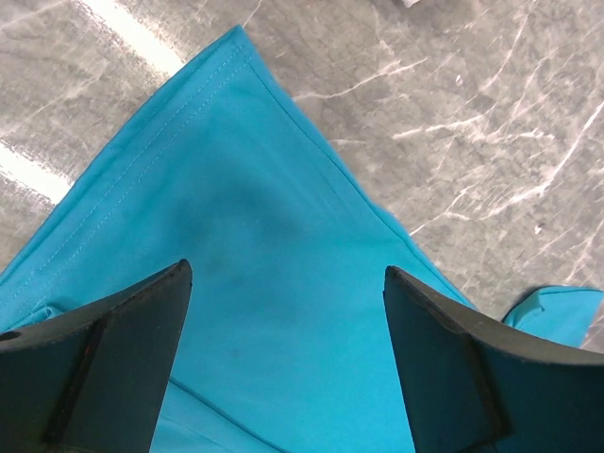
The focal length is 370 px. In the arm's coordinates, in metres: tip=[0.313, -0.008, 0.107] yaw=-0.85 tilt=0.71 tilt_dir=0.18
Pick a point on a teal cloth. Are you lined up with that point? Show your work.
Teal cloth: pixel (219, 178)
Going straight down, the gripper lands at: (231, 217)
Gap right in the image ≈ -0.007 m
Gap up in the image ≈ 0.024 m
Image right, in the arm's axes = (cos(yaw), sin(yaw)) = (cos(-0.85), sin(-0.85)) = (0.660, -0.751)
Image up, in the arm's axes = (-sin(yaw), cos(yaw)) = (0.751, 0.660)
Move = gap right · image right + gap up · image up = -0.007 · (0.660, -0.751) + 0.024 · (0.751, 0.660) = (0.013, 0.021) m
New position = tip + move = (0.313, -0.008) + (0.013, 0.021) = (0.326, 0.013) m
Length of the move = √(0.013² + 0.021²) = 0.025 m
Lined up (within 0.02 m)? 0.025 ≥ 0.02, so no
